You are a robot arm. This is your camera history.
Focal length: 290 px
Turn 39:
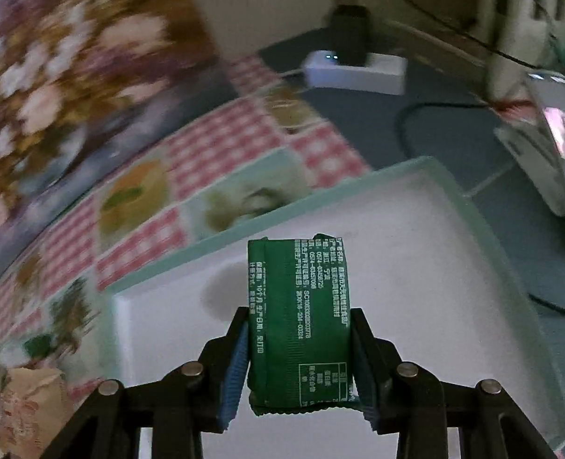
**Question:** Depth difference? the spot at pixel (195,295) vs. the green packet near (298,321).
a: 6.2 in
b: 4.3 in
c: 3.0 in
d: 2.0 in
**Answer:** b

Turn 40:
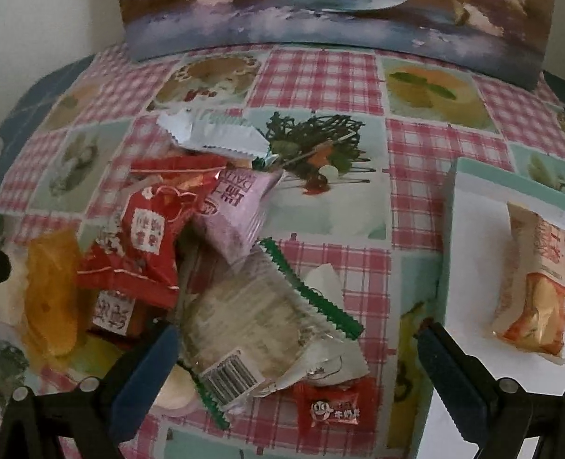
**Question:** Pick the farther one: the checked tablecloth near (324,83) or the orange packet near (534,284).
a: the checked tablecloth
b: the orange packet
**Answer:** a

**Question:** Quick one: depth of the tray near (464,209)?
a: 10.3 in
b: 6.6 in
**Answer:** b

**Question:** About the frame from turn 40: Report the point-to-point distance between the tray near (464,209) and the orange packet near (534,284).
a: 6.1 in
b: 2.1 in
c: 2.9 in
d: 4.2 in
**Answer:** c

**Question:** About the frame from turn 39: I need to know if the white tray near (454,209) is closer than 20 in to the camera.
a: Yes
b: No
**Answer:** a

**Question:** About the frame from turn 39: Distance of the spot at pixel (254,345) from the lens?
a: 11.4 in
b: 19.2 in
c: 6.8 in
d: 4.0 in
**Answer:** d

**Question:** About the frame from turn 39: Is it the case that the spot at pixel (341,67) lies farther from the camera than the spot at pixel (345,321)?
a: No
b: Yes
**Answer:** b

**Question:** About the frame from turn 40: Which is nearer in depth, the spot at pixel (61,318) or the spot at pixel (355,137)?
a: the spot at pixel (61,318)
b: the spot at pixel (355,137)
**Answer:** a

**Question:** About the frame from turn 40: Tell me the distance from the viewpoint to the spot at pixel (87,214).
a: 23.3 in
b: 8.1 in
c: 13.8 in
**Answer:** b

